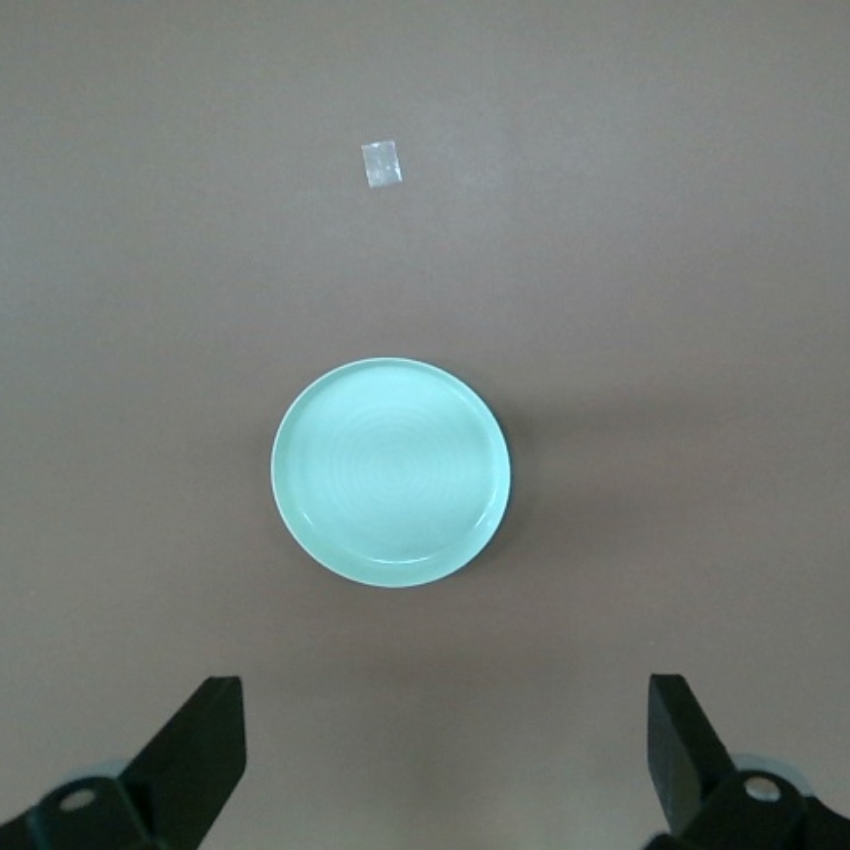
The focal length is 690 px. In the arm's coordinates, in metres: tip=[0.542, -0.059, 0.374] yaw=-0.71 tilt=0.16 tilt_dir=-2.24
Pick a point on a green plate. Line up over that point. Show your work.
Green plate: pixel (392, 473)
Where the gripper would land: (472, 393)
Error right in the image ≈ -0.066 m
Error up in the image ≈ -0.065 m
Image right, in the arm's axes = (cos(yaw), sin(yaw)) = (cos(-0.71), sin(-0.71)) = (0.758, -0.652)
Image up, in the arm's axes = (-sin(yaw), cos(yaw)) = (0.652, 0.758)
Move = error right × image right + error up × image up = -0.066 × (0.758, -0.652) + (-0.065) × (0.652, 0.758) = (-0.092, -0.006) m
New position = tip + move = (0.542, -0.059) + (-0.092, -0.006) = (0.450, -0.065) m
Distance to move = √((-0.092)² + (-0.006)²) = 0.092 m
Lined up before the move (within 0.02 m)? 0.092 ≥ 0.02, so no
